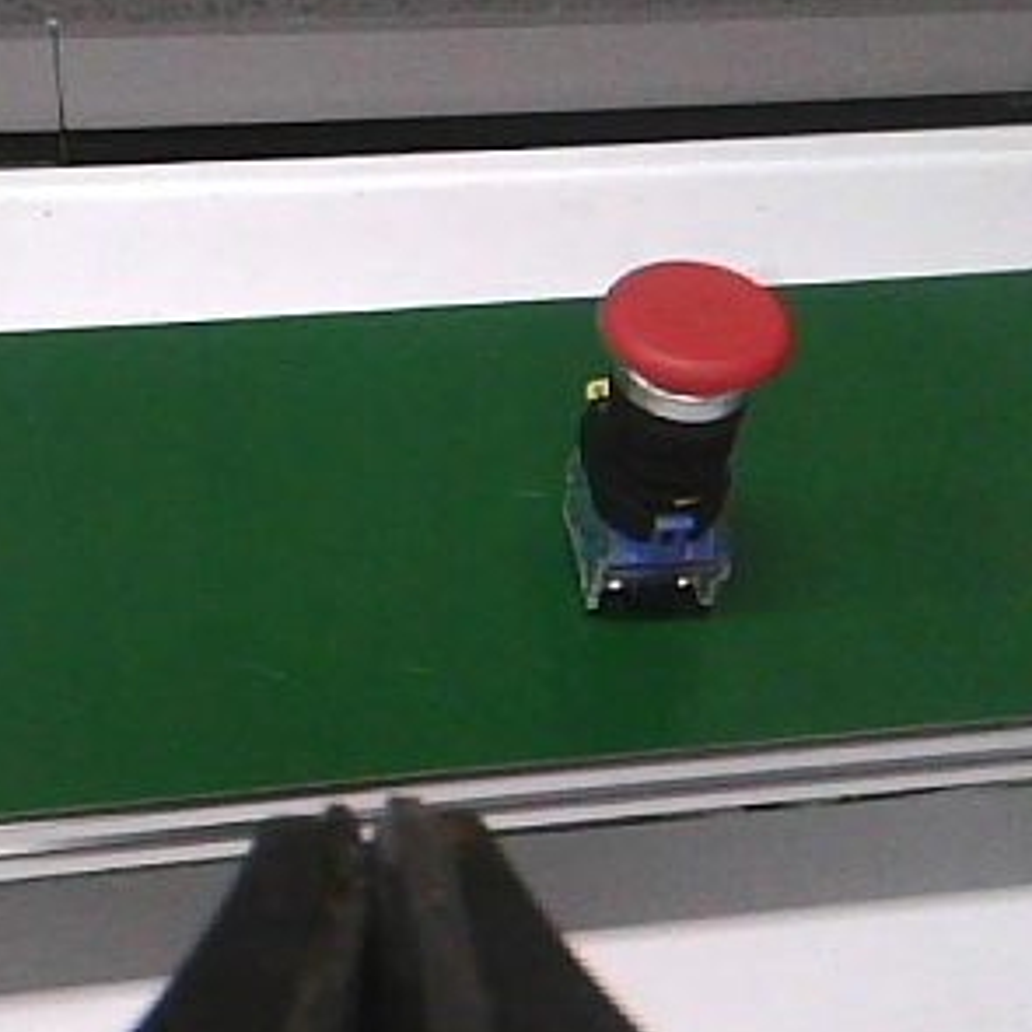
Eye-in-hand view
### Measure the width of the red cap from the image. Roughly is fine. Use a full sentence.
A gripper closing on the red cap needs an opening of about 4 cm.

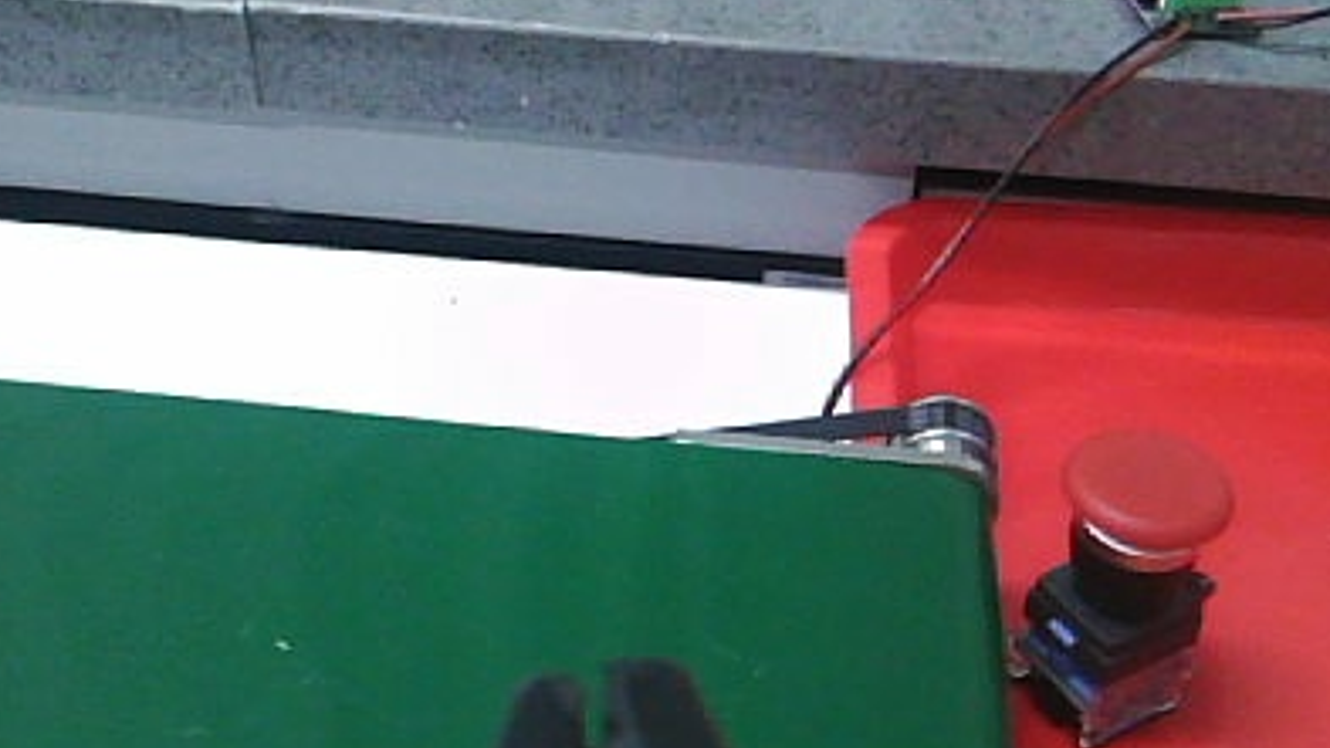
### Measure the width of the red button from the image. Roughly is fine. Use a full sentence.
A gripper closing on the red button needs an opening of about 4 cm.

